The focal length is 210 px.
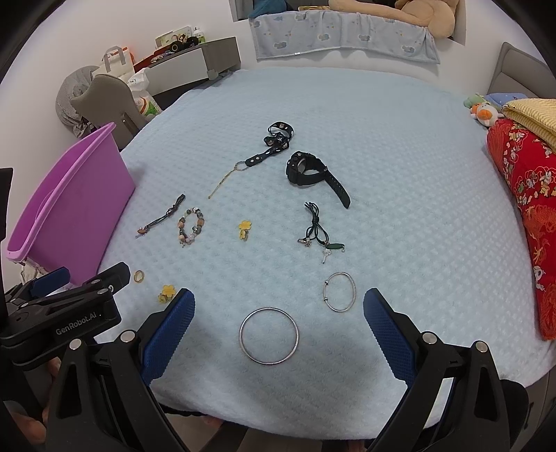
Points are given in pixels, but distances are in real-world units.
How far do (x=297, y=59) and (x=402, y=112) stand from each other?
849 millimetres

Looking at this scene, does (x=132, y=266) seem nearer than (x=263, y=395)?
No

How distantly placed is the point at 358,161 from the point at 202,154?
0.361 metres

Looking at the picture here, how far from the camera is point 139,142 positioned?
2.000 ft

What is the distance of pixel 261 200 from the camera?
0.360m

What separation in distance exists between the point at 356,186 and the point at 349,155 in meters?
0.096

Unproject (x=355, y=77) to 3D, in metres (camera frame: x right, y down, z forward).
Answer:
(0.368, -0.773, 0.766)

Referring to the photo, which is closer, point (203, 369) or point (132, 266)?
point (203, 369)

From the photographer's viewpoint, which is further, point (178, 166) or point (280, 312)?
point (178, 166)

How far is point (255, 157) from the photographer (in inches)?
16.79

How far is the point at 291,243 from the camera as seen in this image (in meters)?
0.306

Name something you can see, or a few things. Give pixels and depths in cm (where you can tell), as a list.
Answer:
- pale blue quilted bed [400, 181]: 35.5 cm
- large silver bangle [268, 336]

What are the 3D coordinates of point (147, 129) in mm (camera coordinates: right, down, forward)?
(-529, -440, 663)

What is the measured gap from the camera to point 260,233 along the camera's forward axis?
323 millimetres

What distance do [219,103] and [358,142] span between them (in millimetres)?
559

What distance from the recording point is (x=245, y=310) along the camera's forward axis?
0.848 feet

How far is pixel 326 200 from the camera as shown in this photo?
1.130 feet

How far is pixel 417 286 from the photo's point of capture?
0.245 meters
